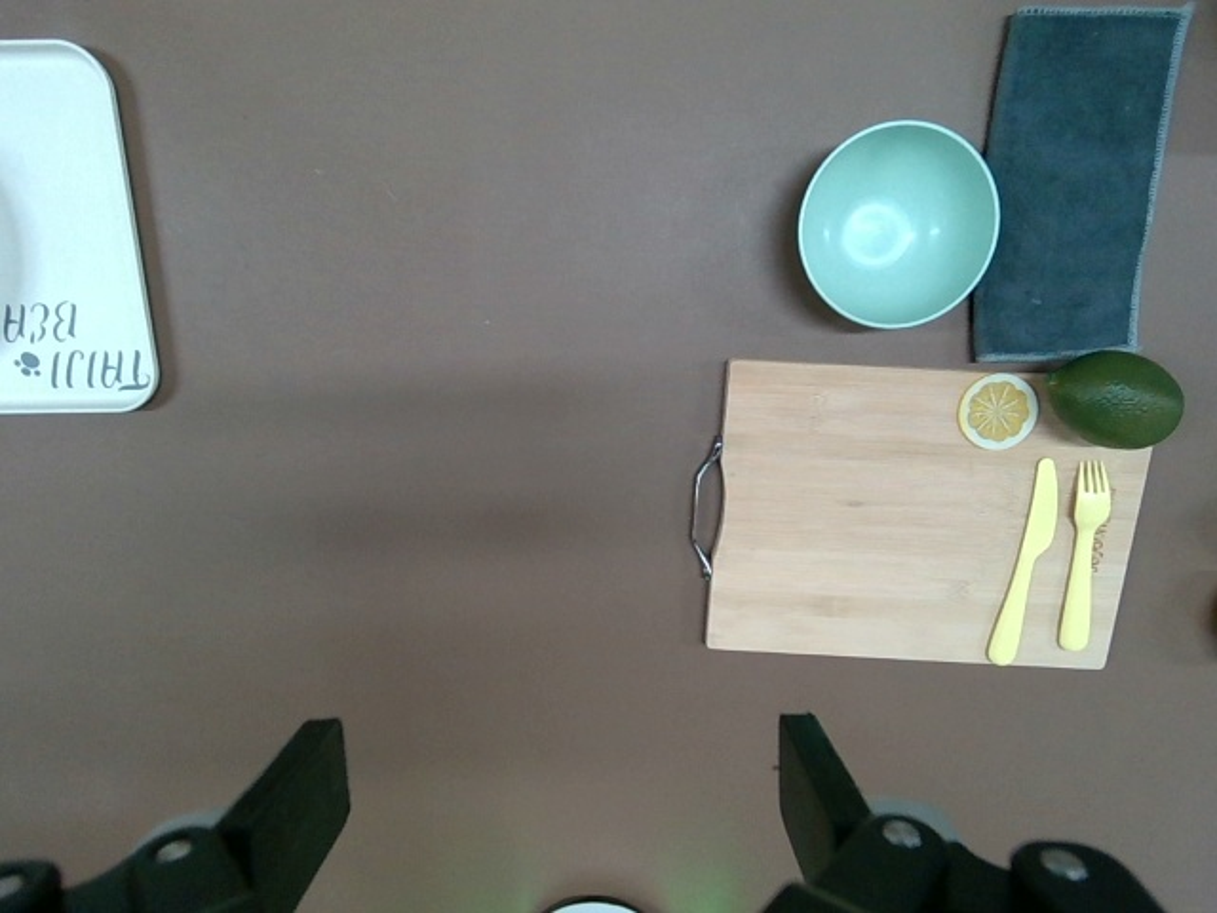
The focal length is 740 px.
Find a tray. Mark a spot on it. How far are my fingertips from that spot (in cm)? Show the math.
Where the fingertips would meet: pixel (564, 727), depth ~ 16.4 cm
Tray: pixel (77, 229), depth ~ 54.9 cm
Forward = object depth - fingertip depth = 54.9 - 16.4 = 38.5 cm
Right of the fingertips ~ -39.3 cm
Down from the fingertips ~ -23.3 cm
Straight-line distance = sqrt(forward**2 + right**2 + down**2) = sqrt(38.5**2 + (-39.3)**2 + (-23.3)**2) = 59.7 cm
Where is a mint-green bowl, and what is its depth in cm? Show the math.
Location: (898, 225)
Edges: (898, 122), (898, 328)
Apparent size = 328 - 122 = 206 px
True size ~ 13.5 cm
Depth = focal length * true size / apparent size = 740 * 13.5 / 206 = 48.5 cm
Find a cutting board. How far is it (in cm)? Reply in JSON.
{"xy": [873, 514], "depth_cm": 57.5}
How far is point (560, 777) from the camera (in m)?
0.64
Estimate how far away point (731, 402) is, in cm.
56.0
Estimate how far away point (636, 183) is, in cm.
53.4
